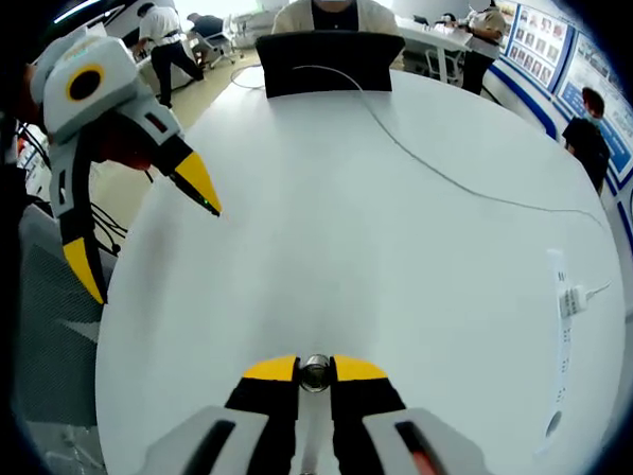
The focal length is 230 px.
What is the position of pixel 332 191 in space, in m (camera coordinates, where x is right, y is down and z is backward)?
(0.016, -0.047, -0.222)

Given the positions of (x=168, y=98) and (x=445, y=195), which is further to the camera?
(x=168, y=98)

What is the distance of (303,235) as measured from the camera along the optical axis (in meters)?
0.200

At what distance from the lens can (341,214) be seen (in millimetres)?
209

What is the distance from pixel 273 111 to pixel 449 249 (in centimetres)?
30.6

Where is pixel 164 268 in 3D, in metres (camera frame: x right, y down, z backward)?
(-0.156, 0.030, -0.190)

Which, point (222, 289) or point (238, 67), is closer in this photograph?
point (222, 289)

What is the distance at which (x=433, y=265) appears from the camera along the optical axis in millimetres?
182

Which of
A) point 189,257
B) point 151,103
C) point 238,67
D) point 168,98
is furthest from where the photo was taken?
point 238,67

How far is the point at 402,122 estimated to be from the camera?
28.2 centimetres

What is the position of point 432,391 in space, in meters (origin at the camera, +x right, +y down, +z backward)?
(0.095, 0.123, -0.131)

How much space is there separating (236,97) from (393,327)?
443 millimetres

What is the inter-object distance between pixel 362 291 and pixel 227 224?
142 millimetres

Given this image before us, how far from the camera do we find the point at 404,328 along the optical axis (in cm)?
15.8

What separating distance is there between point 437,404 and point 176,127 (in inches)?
11.62

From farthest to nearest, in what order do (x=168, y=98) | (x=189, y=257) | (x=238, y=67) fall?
(x=238, y=67), (x=168, y=98), (x=189, y=257)

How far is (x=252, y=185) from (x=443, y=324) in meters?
0.232

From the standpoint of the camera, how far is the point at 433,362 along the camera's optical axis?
0.143 metres

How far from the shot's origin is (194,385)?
138 millimetres

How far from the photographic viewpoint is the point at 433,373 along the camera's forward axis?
5.44 inches

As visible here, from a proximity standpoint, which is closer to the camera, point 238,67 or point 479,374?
point 479,374

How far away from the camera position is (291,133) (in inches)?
10.75

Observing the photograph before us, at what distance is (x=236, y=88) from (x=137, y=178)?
1681mm
